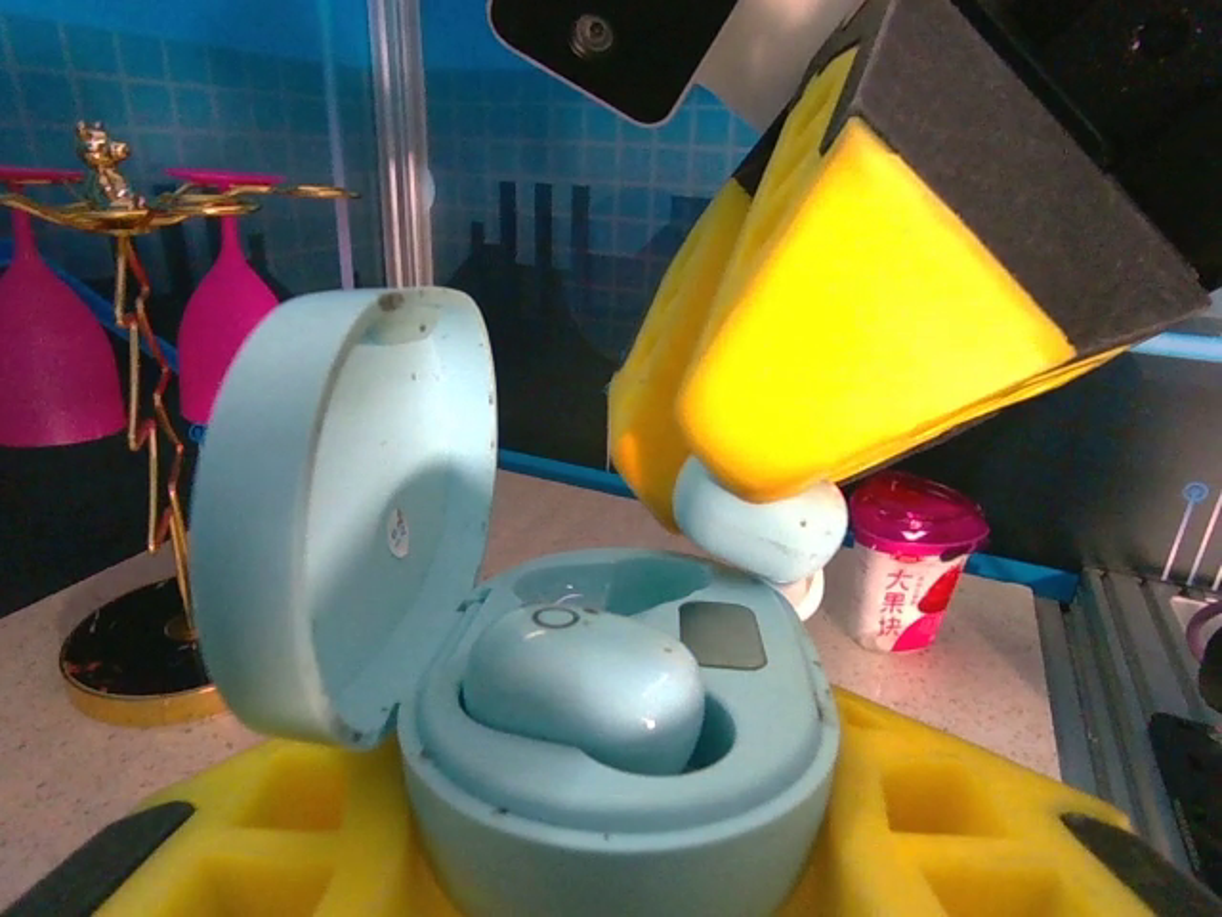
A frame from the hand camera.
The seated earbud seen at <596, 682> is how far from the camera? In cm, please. 5.7 centimetres
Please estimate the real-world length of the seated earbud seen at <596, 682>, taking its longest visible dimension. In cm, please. 2.0 centimetres
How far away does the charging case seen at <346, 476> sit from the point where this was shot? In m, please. 0.071 metres
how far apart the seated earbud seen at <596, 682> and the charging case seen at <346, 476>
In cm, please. 3.2 centimetres
